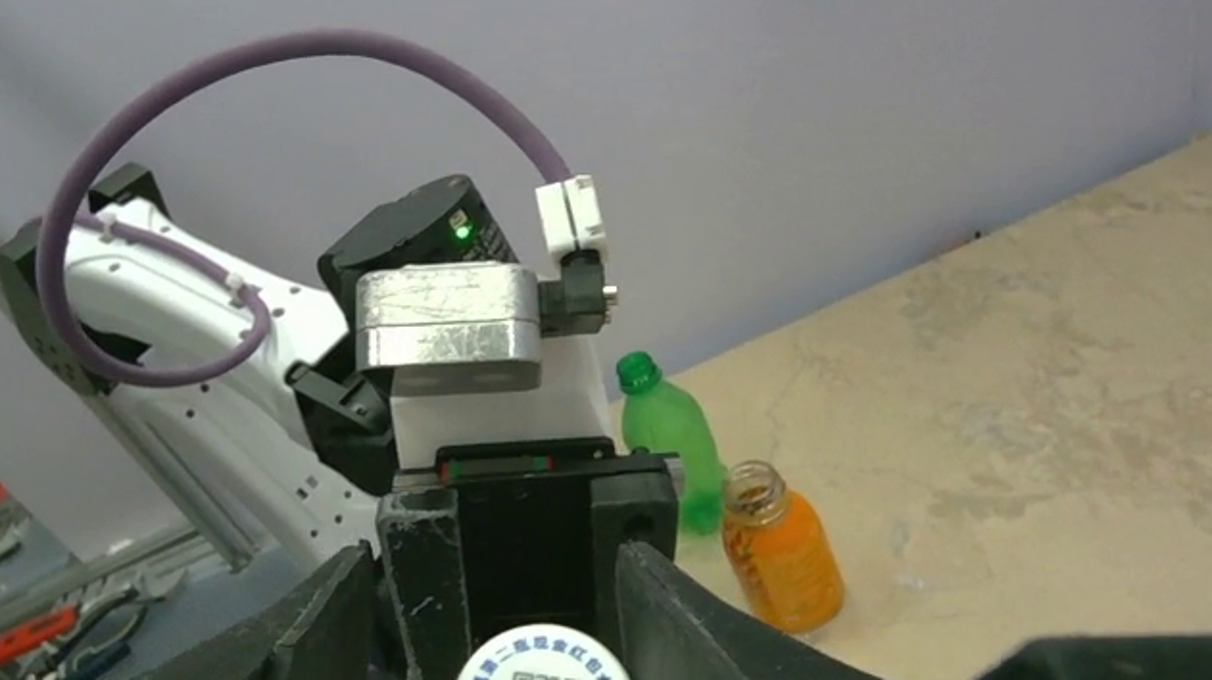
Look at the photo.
Is the small orange bottle at (x=778, y=550) narrow enough to fit in the gripper, which opens to 50 millimetres?
Options: Yes | No
=> No
in the picture, is the green cap at (x=638, y=371) down or up relative to the small orange bottle at (x=778, y=550)?
Options: up | down
=> up
vertically in the picture, does the green bottle at (x=665, y=425) go down or up to reach the small orange bottle at (x=778, y=550)?
Options: down | up
=> down
